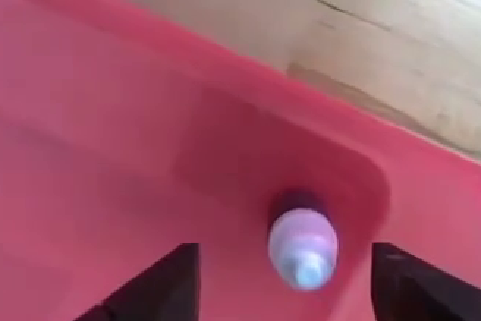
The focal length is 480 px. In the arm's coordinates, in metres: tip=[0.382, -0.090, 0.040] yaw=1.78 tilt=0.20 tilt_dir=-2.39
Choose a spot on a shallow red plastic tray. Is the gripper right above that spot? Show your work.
Shallow red plastic tray: pixel (21, 137)
Where the gripper would land: (289, 260)
Error right in the image ~ -0.086 m
Error up in the image ~ 0.023 m
Image right, in the arm's axes = (cos(yaw), sin(yaw)) = (cos(1.78), sin(1.78)) = (-0.208, 0.978)
Image up, in the arm's axes = (-sin(yaw), cos(yaw)) = (-0.978, -0.208)
Move = error right * image right + error up * image up = -0.086 * (-0.208, 0.978) + 0.023 * (-0.978, -0.208) = (-0.005, -0.089) m
Target = tip + move = (0.382, -0.090) + (-0.005, -0.089) = (0.377, -0.179) m
Distance to move = sqrt((-0.005)**2 + (-0.089)**2) = 0.089 m
Lined up (within 0.02 m)? 0.089 >= 0.02, so no
